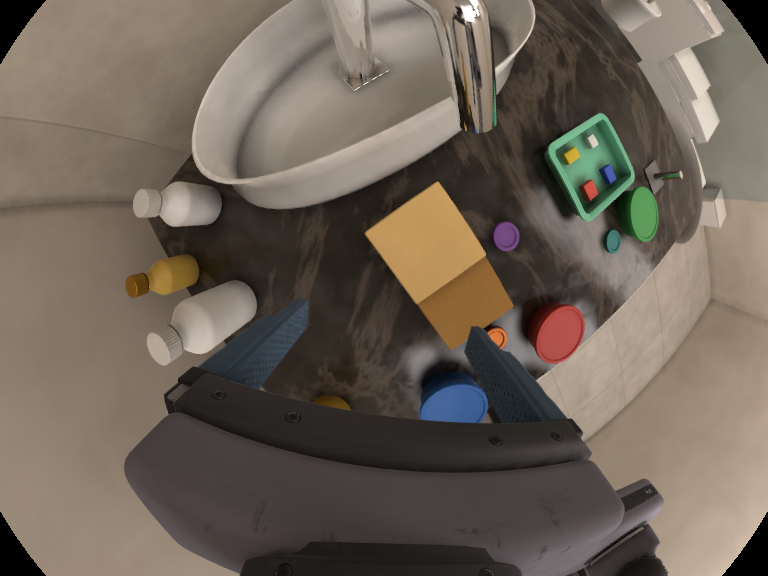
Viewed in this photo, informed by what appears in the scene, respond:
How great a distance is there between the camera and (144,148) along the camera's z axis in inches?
19.50

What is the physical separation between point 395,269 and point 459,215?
9.3 cm

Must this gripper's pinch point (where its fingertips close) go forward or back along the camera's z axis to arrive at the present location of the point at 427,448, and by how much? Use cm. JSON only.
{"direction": "back", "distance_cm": 14.5}

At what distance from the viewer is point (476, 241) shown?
0.285 metres

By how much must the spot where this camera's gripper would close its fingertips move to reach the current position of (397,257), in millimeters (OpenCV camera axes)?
(11, -64, 86)

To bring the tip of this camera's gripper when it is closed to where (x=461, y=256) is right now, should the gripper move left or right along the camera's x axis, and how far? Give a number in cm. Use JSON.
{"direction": "right", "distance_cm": 8.3}

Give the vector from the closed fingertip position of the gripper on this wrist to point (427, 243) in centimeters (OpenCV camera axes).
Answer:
(4.4, -8.0, 8.1)

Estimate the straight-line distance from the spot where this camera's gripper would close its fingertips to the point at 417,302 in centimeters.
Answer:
10.4

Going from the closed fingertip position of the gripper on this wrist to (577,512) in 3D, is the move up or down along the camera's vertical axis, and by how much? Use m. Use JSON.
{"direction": "down", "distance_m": 0.022}

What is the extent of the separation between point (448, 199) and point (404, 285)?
0.108 meters

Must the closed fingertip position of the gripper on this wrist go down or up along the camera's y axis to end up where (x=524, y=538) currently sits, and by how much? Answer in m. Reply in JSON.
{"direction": "down", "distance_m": 0.020}

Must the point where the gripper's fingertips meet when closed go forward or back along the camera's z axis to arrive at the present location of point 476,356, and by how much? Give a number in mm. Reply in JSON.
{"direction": "back", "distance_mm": 25}

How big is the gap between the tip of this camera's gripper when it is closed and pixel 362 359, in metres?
0.198

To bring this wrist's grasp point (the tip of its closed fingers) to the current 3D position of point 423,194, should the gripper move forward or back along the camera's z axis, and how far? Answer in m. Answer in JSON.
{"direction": "forward", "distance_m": 0.069}

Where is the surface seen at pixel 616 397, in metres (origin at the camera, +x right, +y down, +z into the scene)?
(1.695, 0.798, 1.312)

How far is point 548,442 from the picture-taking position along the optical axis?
6.3 cm

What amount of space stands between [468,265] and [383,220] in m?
0.108

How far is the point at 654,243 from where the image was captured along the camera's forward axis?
1.079ft

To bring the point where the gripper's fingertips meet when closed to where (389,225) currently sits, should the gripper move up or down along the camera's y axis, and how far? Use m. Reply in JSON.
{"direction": "up", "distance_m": 0.098}

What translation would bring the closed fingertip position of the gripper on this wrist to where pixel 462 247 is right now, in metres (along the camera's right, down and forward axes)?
(0.084, -0.076, 0.081)
